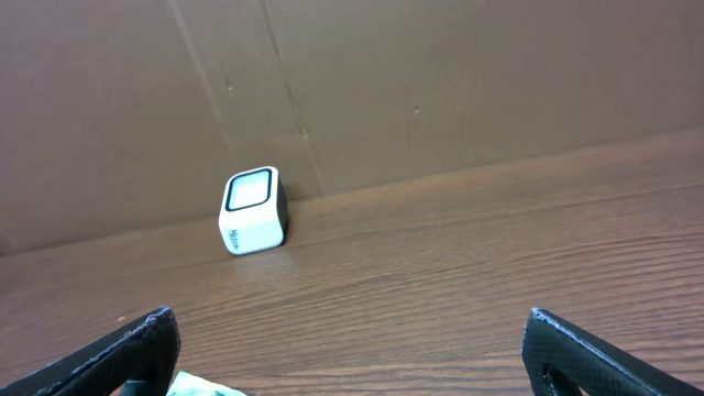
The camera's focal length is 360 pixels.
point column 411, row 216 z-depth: 514 mm
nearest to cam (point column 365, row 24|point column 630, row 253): point column 630, row 253
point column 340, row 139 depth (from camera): 617 mm
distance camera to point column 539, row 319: 87 mm
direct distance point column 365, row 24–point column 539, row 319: 533 mm
